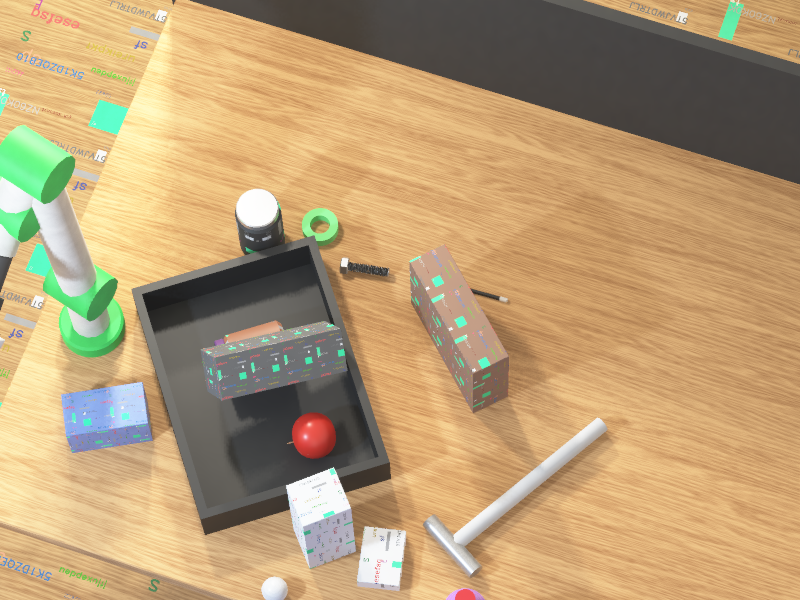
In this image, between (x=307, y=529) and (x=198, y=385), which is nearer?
(x=307, y=529)

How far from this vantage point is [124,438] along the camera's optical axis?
181.48 inches

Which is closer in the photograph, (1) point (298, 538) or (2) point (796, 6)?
(1) point (298, 538)

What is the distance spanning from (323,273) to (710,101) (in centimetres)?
66.1

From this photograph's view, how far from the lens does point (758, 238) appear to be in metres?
4.751

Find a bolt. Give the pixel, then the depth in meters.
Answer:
[362,268], 4.726 meters

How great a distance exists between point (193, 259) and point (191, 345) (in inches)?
5.90

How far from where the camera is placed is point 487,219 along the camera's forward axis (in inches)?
187.99

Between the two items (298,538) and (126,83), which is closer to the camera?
(298,538)

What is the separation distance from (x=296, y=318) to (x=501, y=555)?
0.508 metres

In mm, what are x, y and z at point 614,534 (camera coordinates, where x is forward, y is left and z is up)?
(4561, -329, -359)

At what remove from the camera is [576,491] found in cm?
459.0

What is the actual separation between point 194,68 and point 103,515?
784 millimetres

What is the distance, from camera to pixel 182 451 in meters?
4.550

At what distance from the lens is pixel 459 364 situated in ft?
14.968

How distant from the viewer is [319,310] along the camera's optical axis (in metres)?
4.716

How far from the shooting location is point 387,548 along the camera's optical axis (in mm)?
4533

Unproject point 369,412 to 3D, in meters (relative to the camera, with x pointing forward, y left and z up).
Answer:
(4.568, 0.047, -0.173)
